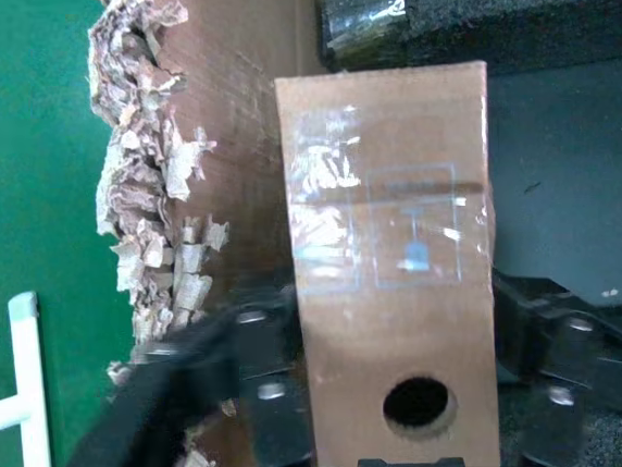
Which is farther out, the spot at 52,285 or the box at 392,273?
The spot at 52,285 is deeper.

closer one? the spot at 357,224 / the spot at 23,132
The spot at 357,224 is the nearer one.

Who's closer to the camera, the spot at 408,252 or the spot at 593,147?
The spot at 408,252, by the look of it.

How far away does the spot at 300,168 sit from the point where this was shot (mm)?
127 millimetres or so.

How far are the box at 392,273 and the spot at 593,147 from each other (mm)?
The distance is about 217 millimetres.

